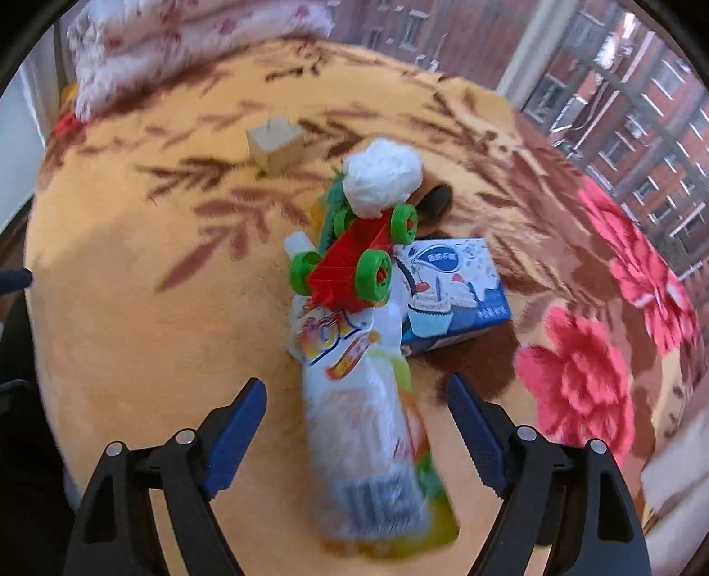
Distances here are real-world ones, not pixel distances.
(1) How far are the point at (x=351, y=72) and the point at (x=278, y=187) from each other? Roughly is fine.
Solution: Estimated: 30 centimetres.
(2) I need to know if the point at (x=380, y=421) is closer than 20 centimetres to the camera. Answer yes or no.
Solution: Yes
(3) What distance is the point at (x=351, y=72) from the camera at? Roughly is fine.
Solution: That's 34 centimetres.
